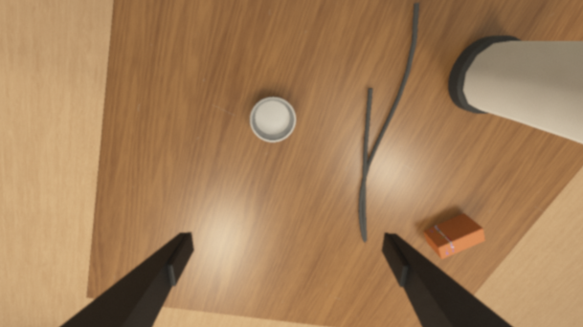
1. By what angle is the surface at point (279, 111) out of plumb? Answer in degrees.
90°
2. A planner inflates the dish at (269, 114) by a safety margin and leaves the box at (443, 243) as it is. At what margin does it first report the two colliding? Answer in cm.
28cm
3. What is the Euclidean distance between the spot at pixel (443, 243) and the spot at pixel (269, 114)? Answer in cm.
32cm
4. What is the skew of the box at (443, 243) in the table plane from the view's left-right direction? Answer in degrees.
25°
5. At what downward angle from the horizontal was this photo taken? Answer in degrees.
64°
